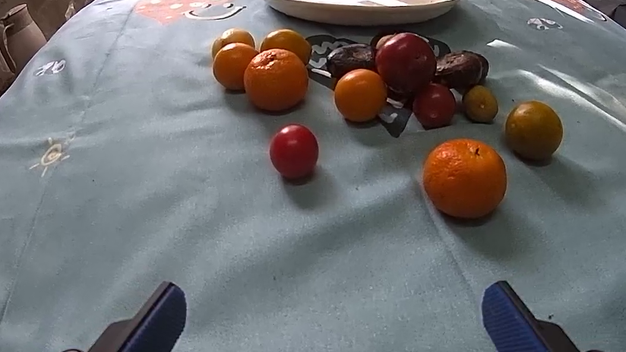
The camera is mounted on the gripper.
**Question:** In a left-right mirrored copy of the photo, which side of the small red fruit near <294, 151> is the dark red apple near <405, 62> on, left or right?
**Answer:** left

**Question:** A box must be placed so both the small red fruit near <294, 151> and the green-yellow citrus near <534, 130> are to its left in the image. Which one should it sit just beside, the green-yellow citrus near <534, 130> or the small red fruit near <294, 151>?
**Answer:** the green-yellow citrus

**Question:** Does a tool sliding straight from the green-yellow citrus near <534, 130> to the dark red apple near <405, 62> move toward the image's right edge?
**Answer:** no

